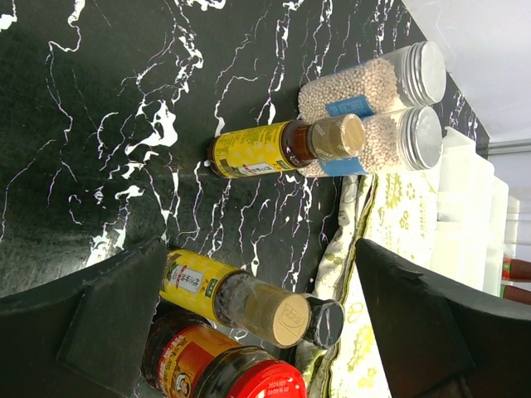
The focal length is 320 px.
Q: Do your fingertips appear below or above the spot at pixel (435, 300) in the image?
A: above
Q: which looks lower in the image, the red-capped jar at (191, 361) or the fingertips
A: the red-capped jar at (191, 361)
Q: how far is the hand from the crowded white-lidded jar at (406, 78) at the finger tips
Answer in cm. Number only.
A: 23.3
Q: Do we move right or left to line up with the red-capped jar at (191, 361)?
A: left
